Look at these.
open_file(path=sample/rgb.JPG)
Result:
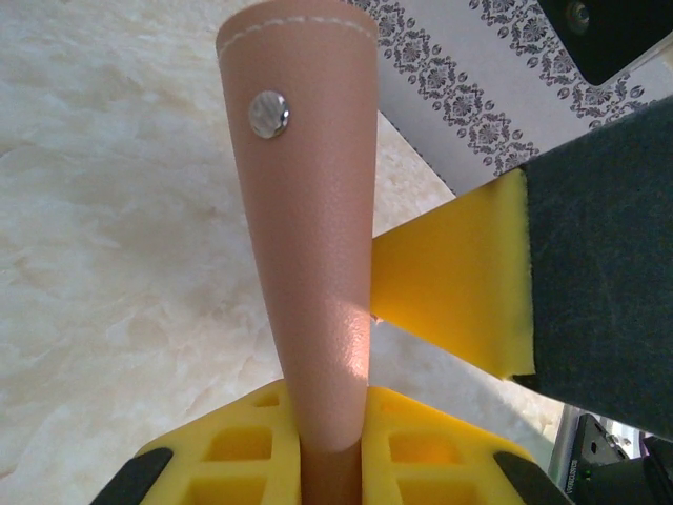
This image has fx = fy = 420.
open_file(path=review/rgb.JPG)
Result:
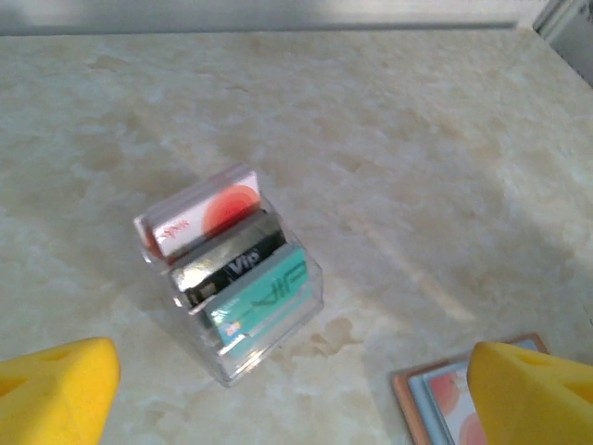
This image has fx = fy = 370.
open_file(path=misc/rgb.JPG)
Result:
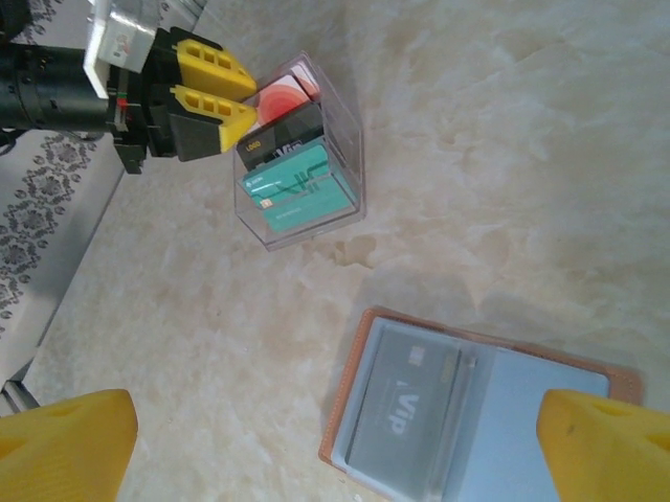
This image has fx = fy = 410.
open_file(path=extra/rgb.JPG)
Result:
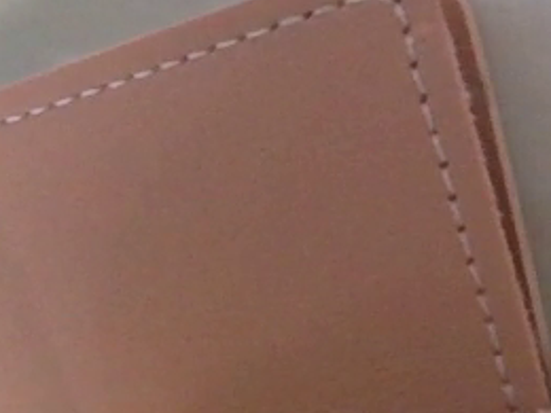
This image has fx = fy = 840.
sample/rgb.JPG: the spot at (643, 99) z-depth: 50.8 centimeters.
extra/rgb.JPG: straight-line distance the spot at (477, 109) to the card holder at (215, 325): 3.4 centimeters.
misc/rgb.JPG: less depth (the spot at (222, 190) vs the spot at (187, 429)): The spot at (187, 429).
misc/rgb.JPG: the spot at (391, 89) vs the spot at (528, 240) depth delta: 12.0 centimeters.
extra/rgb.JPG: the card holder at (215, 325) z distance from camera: 8.5 centimeters.
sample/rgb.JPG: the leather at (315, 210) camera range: 6.1 centimeters.
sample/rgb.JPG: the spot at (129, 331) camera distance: 24.5 centimeters.
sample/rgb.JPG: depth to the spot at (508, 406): 39.9 centimeters.
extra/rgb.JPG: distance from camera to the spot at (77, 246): 9.0 centimeters.
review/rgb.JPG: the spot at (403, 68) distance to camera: 53.2 centimeters.
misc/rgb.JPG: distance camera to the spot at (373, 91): 38.0 centimeters.
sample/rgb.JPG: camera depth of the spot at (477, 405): 37.6 centimeters.
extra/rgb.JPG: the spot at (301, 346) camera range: 8.1 centimeters.
